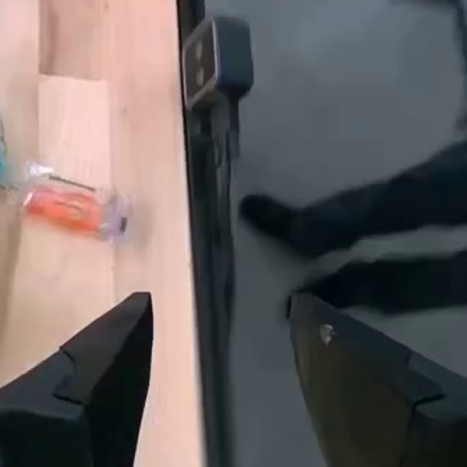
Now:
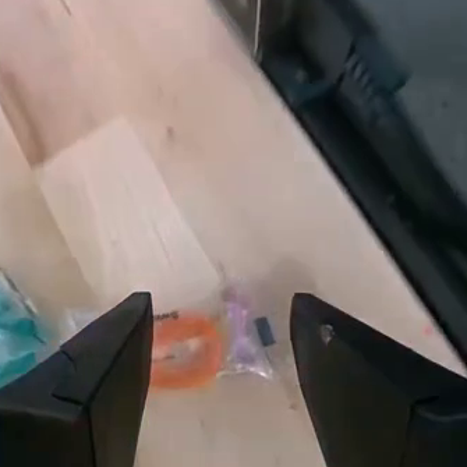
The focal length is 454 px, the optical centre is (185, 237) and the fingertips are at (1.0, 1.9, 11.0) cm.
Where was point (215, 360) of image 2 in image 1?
[92, 223]
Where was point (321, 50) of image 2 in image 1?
[214, 126]
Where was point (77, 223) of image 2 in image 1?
[50, 119]
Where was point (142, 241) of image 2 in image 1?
[82, 150]
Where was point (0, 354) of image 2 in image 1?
out of view
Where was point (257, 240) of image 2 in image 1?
[138, 185]
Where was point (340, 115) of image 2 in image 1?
[203, 163]
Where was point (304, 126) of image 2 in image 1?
[187, 157]
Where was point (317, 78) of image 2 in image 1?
[205, 134]
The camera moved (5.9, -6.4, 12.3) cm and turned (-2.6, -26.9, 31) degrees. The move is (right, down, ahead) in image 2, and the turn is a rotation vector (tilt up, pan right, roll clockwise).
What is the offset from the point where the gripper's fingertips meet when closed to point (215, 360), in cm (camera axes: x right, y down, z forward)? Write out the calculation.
Same point in image 1: (92, 223)
Lens distortion: small
Without the rotation = (92, 223) rotated by (2.6, 26.9, -31) degrees = (299, 195)
Shift in y = 195 − 360 = -165 px
Pixels from centre = 195 − 237 = -42 px
Depth = (focal length × move down − pixels from centre × move ahead) / shift = (454 × (-6.4) − (-42) × 12.3) / (-165) = (-2905.6 − (-516.6)) / (-165) = -2389 / (-165) = 14.5 cm
Right of the camera = (x − centre x) × depth / focal length = (215 − 185) × 14.5 / 454 = 1.0 cm
Down from the camera = (y − centre y) × depth / focal length = (360 − 237) × 14.5 / 454 = 3.9 cm
Offset = (right, down, depth) − fingertips = (1.0, 3.9, 14.5) − (1.0, 1.9, 11.0) = (0.0, 2.0, 3.5) cm
If I closed now, would that point be between the fingertips? no
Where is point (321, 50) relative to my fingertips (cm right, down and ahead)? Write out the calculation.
Same point in image 1: (214, 126)
Lens distortion: small
Without the rotation = (214, 126) rotated by (2.6, 26.9, -31) degrees = (361, 30)
Shift in x = 361 − 321 = 40 px
Pixels from centre = 361 − 185 = 176 px
Depth = (focal length × move right − pixels from centre × move ahead) / shift = (454 × 5.9 − 176 × 12.3) / 40 = (2678.6 − 2164.8) / 40 = 513.8 / 40 = 12.8 cm
Right of the camera = (x − centre x) × depth / focal length = (321 − 185) × 12.8 / 454 = 3.8 cm
Down from the camera = (y − centre y) × depth / focal length = (50 − 237) × 12.8 / 454 = -5.3 cm
Offset = (right, down, depth) − fingertips = (3.8, -5.3, 12.8) − (1.0, 1.9, 11.0) = (2.8, -7.2, 1.8) cm
If I closed now, would that point be between the fingertips? no
